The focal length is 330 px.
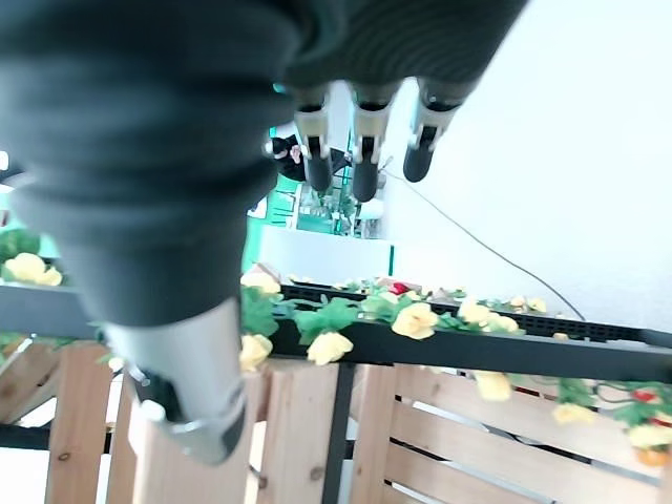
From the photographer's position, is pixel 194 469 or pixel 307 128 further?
pixel 194 469

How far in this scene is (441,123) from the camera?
0.147 metres

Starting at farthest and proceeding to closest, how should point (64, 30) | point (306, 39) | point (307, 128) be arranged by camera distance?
1. point (307, 128)
2. point (306, 39)
3. point (64, 30)

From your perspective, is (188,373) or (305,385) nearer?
(188,373)

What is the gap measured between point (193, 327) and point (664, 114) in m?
1.301

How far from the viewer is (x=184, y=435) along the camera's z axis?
84 millimetres

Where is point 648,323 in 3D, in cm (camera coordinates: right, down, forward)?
(80.1, 13.4, 80.9)

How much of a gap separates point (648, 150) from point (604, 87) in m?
0.331

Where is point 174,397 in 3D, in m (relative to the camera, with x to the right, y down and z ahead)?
(-0.034, 0.030, 0.077)

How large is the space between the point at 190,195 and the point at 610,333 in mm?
1054

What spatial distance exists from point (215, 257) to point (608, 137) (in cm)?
139.1

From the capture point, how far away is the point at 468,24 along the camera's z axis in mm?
70

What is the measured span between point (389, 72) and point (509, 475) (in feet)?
2.205

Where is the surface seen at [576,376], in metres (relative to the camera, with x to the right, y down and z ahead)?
(0.288, 0.121, 0.374)

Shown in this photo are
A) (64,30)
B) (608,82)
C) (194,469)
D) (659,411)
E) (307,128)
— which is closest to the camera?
(64,30)

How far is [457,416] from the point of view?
2.062 ft

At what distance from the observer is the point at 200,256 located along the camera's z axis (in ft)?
0.202

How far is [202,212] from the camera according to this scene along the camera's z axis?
0.056 m

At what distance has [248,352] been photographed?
0.251 m

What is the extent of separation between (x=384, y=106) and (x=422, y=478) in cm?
69.1

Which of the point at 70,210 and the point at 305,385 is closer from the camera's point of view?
the point at 70,210

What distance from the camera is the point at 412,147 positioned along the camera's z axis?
6.74 inches

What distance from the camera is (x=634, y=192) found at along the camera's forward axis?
0.910m
